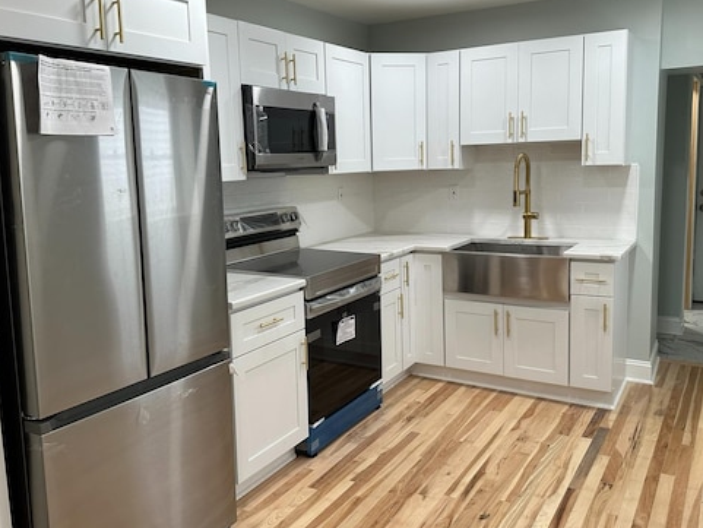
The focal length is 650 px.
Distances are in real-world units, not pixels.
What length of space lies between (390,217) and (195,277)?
281 cm

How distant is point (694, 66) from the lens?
383cm

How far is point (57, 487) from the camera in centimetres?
187

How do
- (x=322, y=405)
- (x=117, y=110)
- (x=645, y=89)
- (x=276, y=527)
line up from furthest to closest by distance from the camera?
(x=645, y=89) → (x=322, y=405) → (x=276, y=527) → (x=117, y=110)

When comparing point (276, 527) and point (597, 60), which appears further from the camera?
point (597, 60)

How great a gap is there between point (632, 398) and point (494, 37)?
243 cm

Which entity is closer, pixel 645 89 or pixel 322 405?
pixel 322 405

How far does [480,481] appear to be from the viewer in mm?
2941

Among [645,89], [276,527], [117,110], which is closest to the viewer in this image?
[117,110]

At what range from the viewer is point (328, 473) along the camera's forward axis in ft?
9.96

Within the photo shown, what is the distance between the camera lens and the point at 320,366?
3141mm

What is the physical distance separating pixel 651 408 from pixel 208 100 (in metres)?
2.98

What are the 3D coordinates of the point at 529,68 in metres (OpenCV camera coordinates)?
(1.07, -1.18, 3.91)

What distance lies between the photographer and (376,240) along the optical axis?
4.37 metres

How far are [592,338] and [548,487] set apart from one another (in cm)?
107

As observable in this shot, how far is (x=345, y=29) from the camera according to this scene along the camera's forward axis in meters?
4.51

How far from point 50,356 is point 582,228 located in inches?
133

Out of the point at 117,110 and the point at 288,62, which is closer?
the point at 117,110

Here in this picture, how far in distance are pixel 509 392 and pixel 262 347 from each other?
191 centimetres

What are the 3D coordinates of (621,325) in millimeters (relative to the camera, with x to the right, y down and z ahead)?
(1590, 360, 3869)

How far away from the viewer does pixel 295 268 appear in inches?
127

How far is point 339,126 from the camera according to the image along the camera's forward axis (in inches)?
150

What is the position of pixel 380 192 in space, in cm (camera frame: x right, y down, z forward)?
(22, -54, 489)
